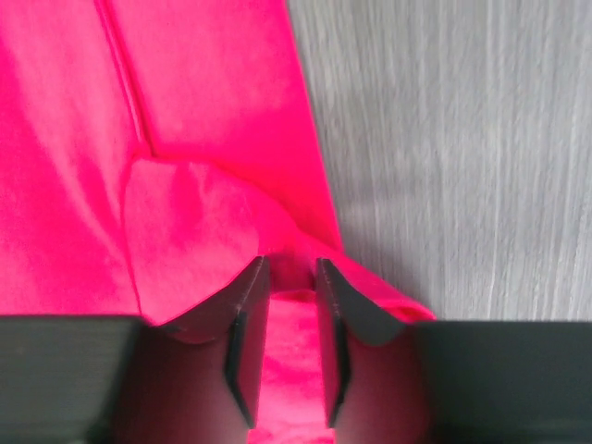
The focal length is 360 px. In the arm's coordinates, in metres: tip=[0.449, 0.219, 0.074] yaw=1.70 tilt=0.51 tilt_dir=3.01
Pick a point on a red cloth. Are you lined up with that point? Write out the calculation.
Red cloth: at (161, 164)
Where the gripper would land: (285, 246)
Gap right in the picture ≈ -0.056 m
Gap up in the picture ≈ 0.034 m
Picture right, in the arm's axes = (cos(yaw), sin(yaw)) = (cos(1.70), sin(1.70)) = (-0.129, 0.992)
Picture up, in the arm's axes = (-sin(yaw), cos(yaw)) = (-0.992, -0.129)
Move = gap right × picture right + gap up × picture up = -0.056 × (-0.129, 0.992) + 0.034 × (-0.992, -0.129) = (-0.027, -0.060) m
New position = tip + move = (0.449, 0.219) + (-0.027, -0.060) = (0.422, 0.159) m
Distance to move = √((-0.027)² + (-0.060)²) = 0.066 m
Lined up (within 0.02 m)? 0.066 ≥ 0.02, so no
